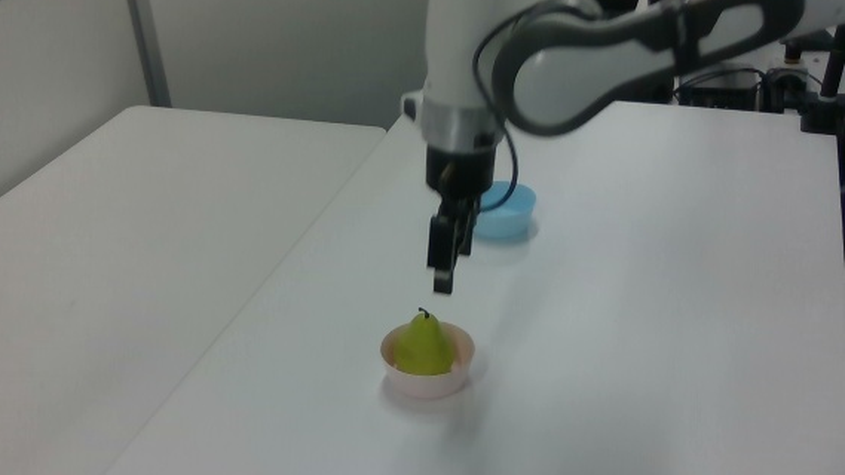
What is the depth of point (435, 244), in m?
0.964
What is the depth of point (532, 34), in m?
0.781
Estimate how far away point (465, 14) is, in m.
0.849
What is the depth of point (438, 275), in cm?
100.2
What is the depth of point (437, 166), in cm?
95.6
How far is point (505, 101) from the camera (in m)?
0.816
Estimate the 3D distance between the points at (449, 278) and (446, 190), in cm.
10.0
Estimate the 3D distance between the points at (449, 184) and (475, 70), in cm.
12.7
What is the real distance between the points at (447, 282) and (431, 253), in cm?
5.0
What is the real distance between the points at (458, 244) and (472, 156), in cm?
9.9
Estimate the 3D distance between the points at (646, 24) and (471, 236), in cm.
36.7
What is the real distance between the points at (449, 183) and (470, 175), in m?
0.023
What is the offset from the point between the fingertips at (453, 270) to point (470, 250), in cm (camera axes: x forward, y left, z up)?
2.8, -2.2, 2.7
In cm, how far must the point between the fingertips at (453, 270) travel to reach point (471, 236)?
5.1
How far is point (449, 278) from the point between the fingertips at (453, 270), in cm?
5.6
